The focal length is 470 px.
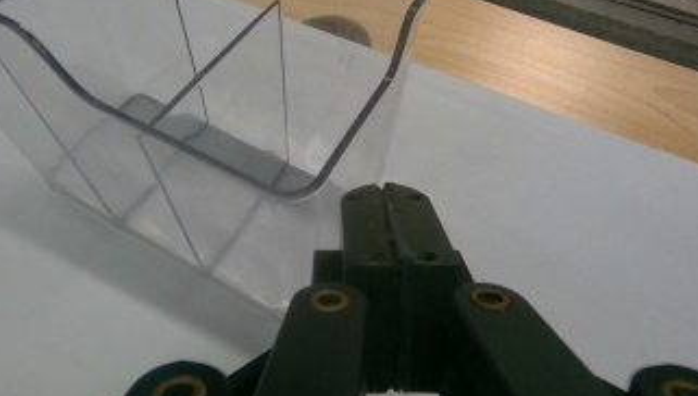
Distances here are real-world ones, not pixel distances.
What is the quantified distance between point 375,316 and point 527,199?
0.143m

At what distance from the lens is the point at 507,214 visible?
0.646ft

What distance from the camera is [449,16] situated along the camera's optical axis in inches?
11.67

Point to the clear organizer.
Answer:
(205,155)

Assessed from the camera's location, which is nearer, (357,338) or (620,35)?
(357,338)

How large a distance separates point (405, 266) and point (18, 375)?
0.147 m

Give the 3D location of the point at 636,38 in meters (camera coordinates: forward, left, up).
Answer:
(1.256, -0.757, 0.422)

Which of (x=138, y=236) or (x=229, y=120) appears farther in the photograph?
(x=229, y=120)

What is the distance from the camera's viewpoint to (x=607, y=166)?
8.37 inches

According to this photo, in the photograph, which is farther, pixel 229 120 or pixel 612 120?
pixel 612 120

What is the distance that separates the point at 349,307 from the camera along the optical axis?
6.9 centimetres

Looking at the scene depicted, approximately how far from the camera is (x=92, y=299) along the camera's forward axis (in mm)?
167

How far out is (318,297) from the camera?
0.072 meters

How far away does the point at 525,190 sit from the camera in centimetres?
20.4

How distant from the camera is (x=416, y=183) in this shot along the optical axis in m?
0.202

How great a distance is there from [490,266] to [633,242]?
6.2 centimetres

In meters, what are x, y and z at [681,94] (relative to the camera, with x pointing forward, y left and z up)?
(0.272, -0.190, 0.059)

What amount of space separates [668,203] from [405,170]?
113mm
